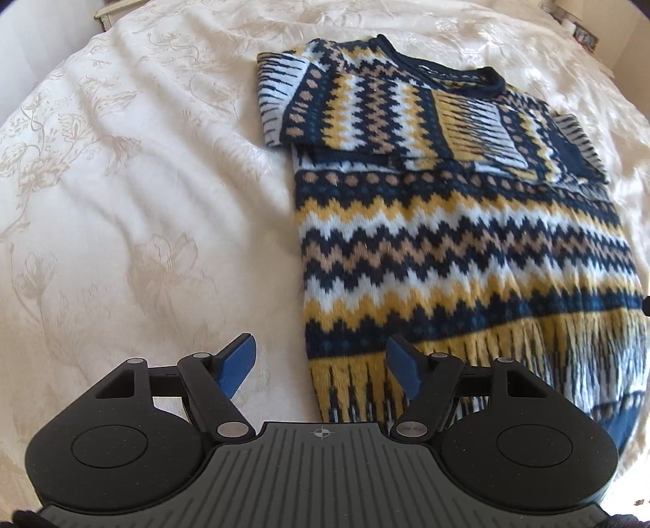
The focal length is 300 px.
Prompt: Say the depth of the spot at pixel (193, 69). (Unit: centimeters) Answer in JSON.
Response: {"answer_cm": 28.3}

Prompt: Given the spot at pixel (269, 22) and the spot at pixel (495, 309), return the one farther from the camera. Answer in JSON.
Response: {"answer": "spot at pixel (269, 22)"}

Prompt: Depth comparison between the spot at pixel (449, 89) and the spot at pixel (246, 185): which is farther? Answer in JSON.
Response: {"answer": "spot at pixel (449, 89)"}

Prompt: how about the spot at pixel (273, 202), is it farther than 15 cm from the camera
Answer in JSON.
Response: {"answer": true}

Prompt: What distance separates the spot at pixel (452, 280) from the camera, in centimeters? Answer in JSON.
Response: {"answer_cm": 18.8}

